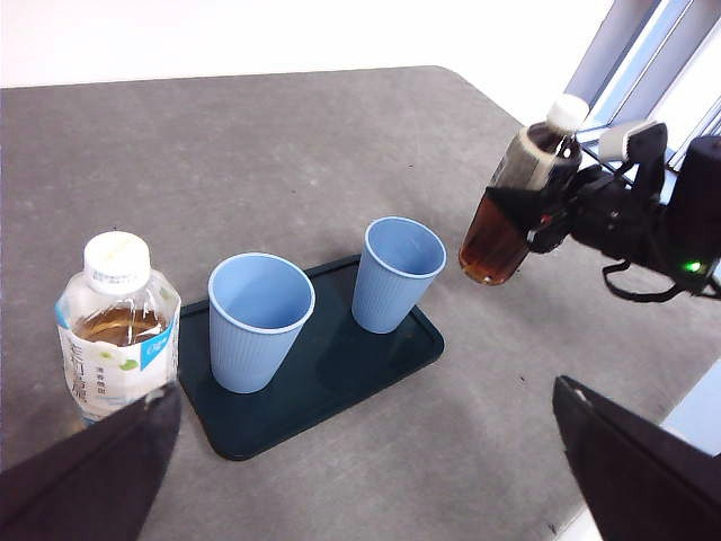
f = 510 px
How much extra distance from the camera does the point at (490, 361) have compared with the tray at pixel (328, 389)? A rough figure will do. Tell me briefly.
4 in farther.
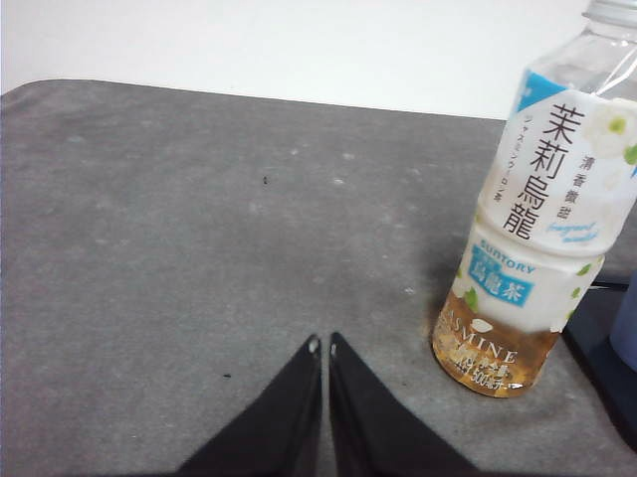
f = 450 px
How much extra distance from the camera does the point at (309, 79) have compared with the point at (74, 439)? A rough figure will do. Tell me briefly.
18 in farther.
